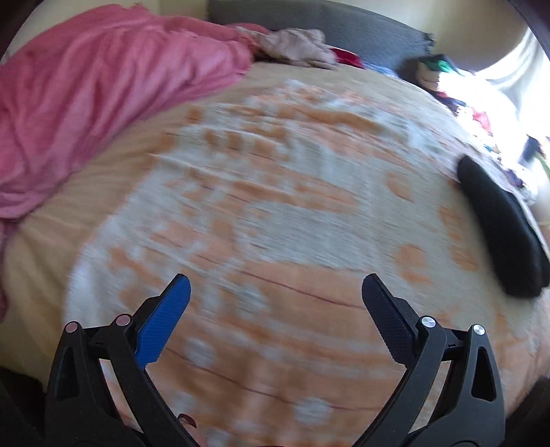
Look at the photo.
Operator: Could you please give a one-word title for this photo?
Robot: Bedroom
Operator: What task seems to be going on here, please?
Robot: The gripper seems to be tidying or handling the bedding, though its jaws are open and empty.
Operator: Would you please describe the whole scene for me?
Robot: An open black gripper with blue inner pads reaches over a bed spread with a patterned orange and pale blue cover. A pink blanket lies on the left, a dark object sits on the right, and crumpled fabric rests near the grey headboard at the far end. A pile of folded, colourful fabric is visible towards the upper right.
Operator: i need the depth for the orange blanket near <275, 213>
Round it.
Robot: Its depth is about 20 centimetres.
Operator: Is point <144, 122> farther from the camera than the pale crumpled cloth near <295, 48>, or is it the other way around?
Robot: The pale crumpled cloth near <295, 48>.
